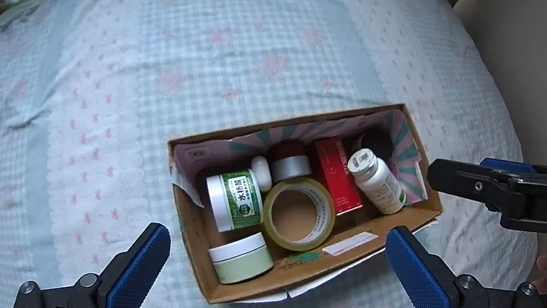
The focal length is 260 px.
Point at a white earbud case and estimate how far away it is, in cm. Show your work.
Location: (262, 171)
Edge pixels: (256, 156), (268, 190)
Size in the image = sqrt((268 - 256)**2 + (190 - 156)**2) = 36 px
Real size ~ 4.5 cm
Distance from the camera = focal length * real size / size in the image = 260 * 4.5 / 36 = 32.5 cm
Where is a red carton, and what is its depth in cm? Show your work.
Location: (337, 175)
Edge pixels: (323, 139), (347, 212)
Size in the image = sqrt((347 - 323)**2 + (212 - 139)**2) = 77 px
Real size ~ 10.7 cm
Distance from the camera = focal length * real size / size in the image = 260 * 10.7 / 77 = 36.1 cm
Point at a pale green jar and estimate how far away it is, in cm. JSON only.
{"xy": [240, 258], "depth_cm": 26.2}
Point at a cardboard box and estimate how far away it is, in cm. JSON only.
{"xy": [367, 251], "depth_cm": 26.4}
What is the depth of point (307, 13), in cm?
46.6
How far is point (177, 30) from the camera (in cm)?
40.1
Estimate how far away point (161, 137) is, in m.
0.348
